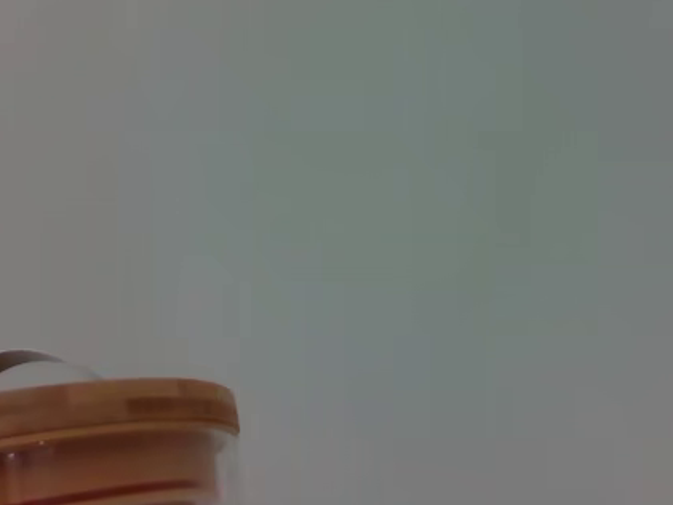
Find the distance between the surface at (x=517, y=290) and the camera.
0.418 m

The surface at (x=29, y=237) is less than 0.2 m from camera, true? Write 1 for yes and 0 for no.
0

What's the camera depth reading for the surface at (x=3, y=478)?
0.274 m

distance from camera to the surface at (x=510, y=7)?
0.433 m

